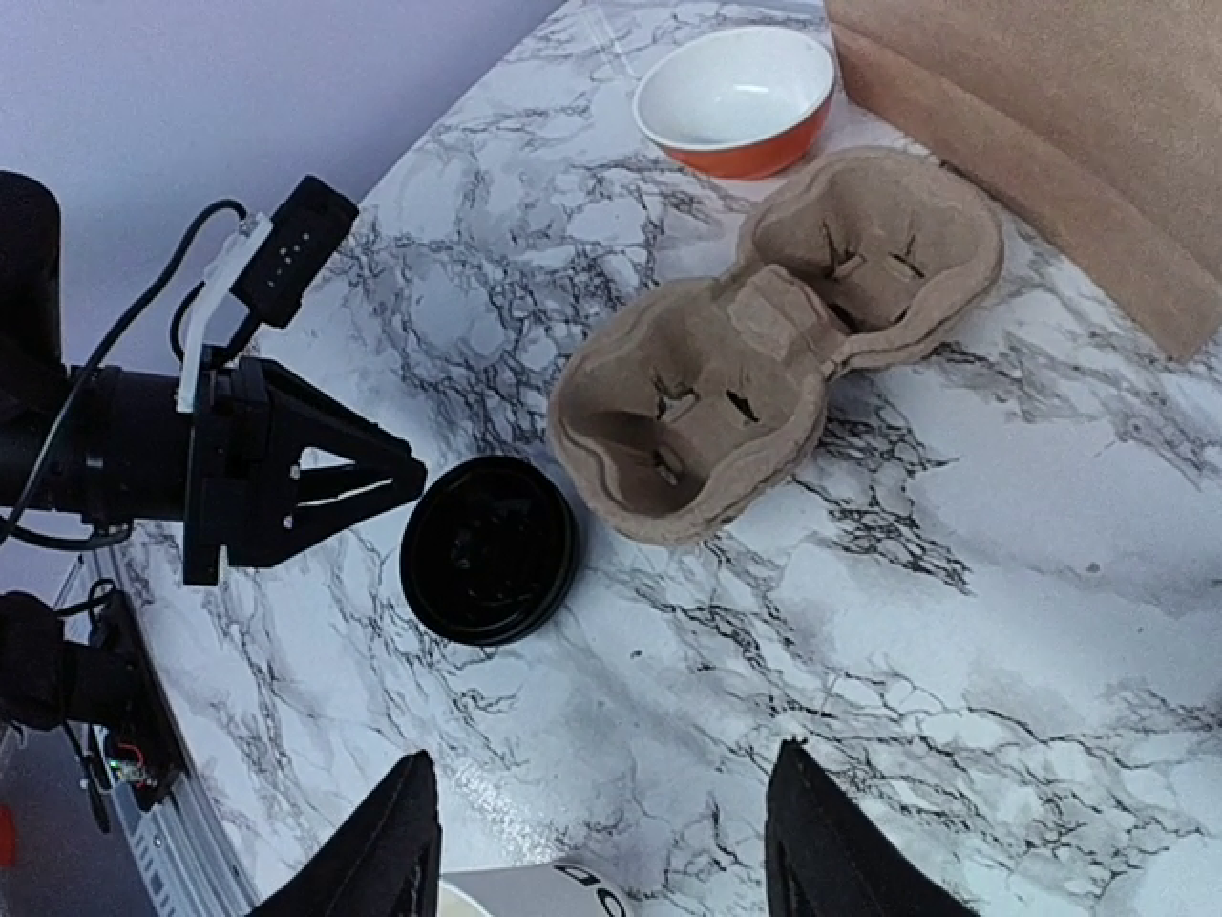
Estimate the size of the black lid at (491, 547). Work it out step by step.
Real size ~ 8.9 cm
Opposite edges: (447, 636), (532, 467)
Apparent size = sqrt((532 - 447)**2 + (636 - 467)**2) = 189 px
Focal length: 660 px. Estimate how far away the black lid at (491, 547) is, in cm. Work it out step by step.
Distance = focal length * real size / apparent size = 660 * 8.9 / 189 = 31.1 cm
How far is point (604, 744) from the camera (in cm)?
26.9
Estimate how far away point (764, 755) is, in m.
0.240
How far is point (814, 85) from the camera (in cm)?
31.6
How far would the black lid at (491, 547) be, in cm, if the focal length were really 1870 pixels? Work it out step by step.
Distance = focal length * real size / apparent size = 1870 * 8.9 / 189 = 88.1 cm
